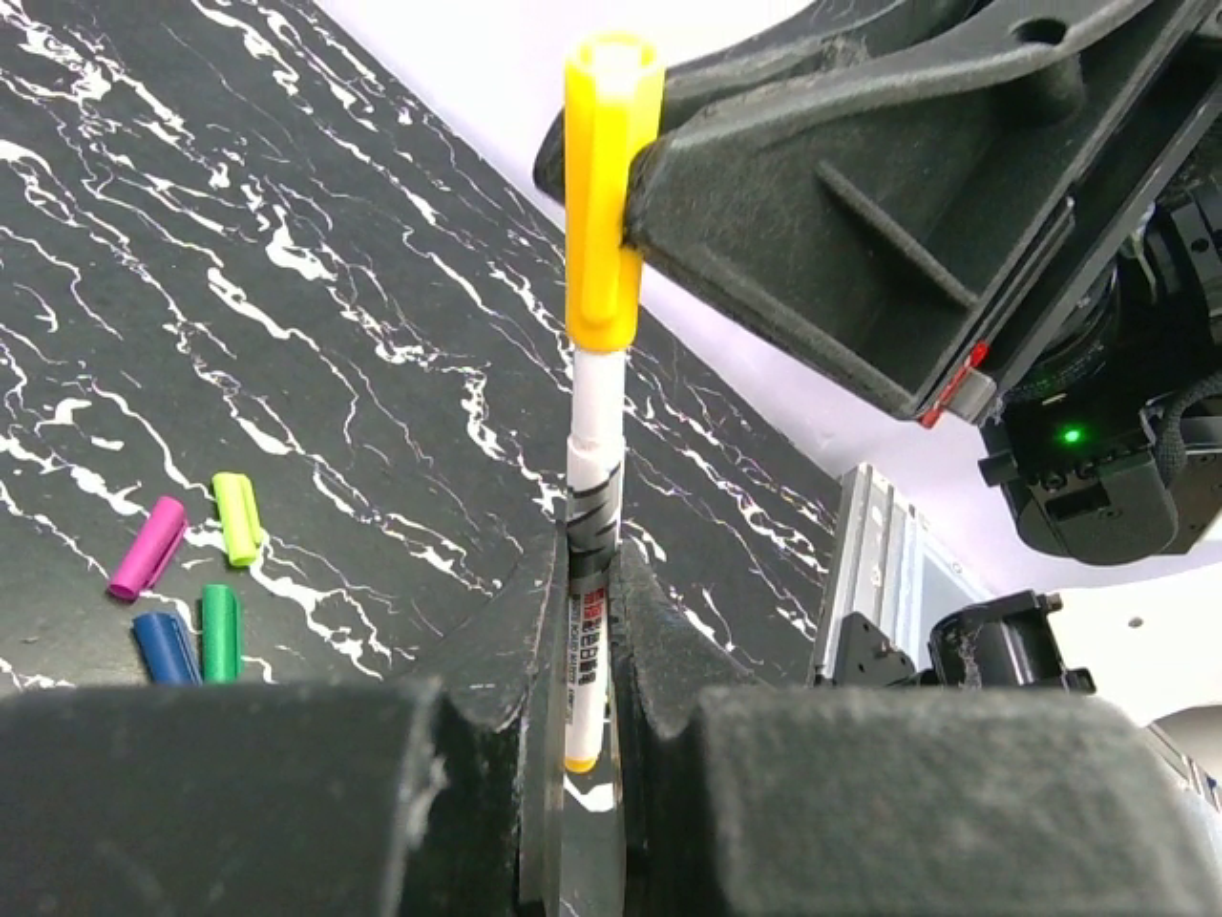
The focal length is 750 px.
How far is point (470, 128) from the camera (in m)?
0.62
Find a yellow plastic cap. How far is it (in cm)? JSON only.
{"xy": [613, 75], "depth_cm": 8.8}
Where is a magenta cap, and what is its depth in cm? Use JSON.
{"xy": [163, 530], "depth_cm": 29.2}
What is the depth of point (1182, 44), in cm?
13.9
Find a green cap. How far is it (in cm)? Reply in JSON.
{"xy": [222, 610], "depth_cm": 28.9}
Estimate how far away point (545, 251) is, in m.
0.58
